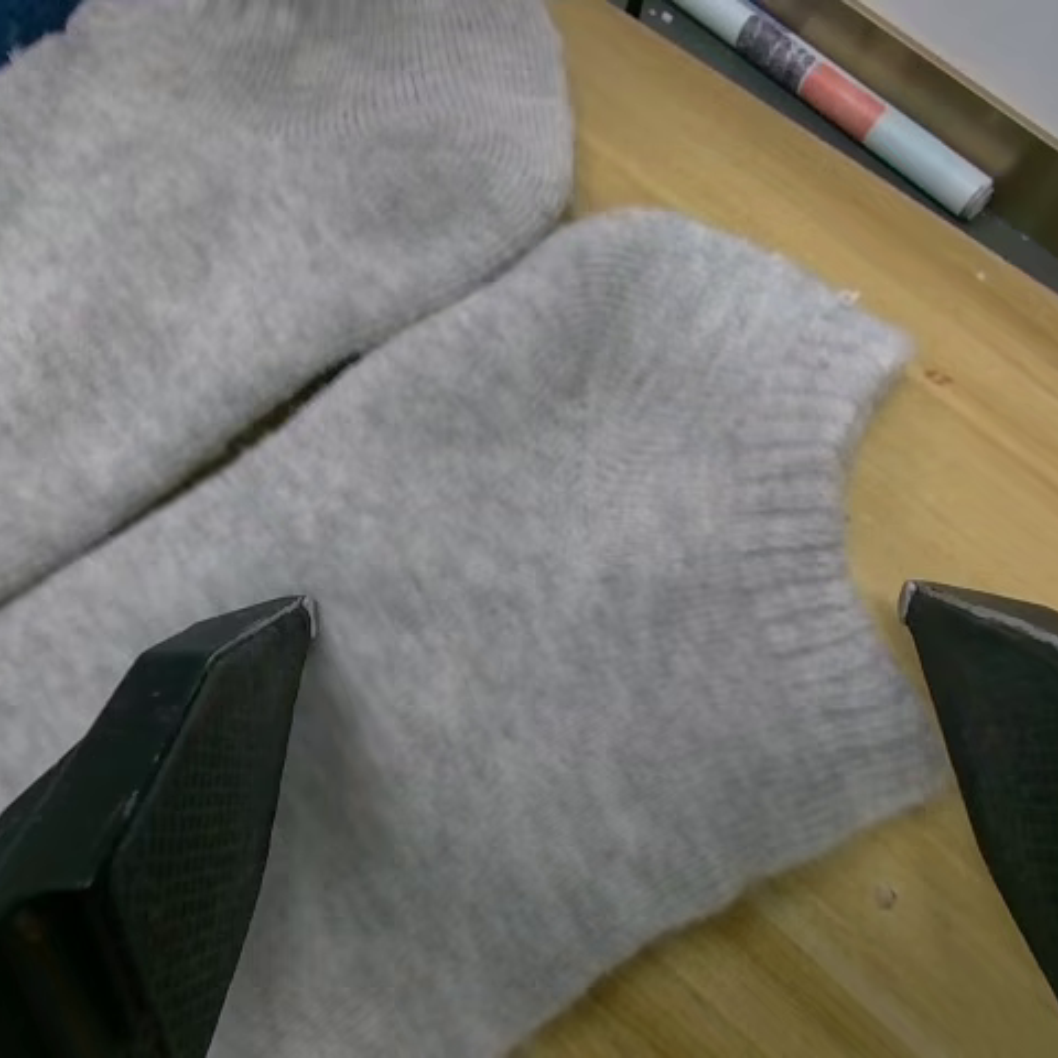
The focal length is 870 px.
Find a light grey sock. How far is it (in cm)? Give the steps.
Pixel: (602, 695)
Endpoints: (233, 464), (562, 1007)
Apparent size = √((562 - 233)² + (1007 - 464)²) = 635 px
Physical size ≈ 7.6 cm
Distance from the camera = focal length · physical size / apparent size = 870 · 7.6 / 635 = 10.4 cm
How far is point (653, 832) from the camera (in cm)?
9.9
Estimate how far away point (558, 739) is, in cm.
10.2
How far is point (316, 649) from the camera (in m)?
0.10
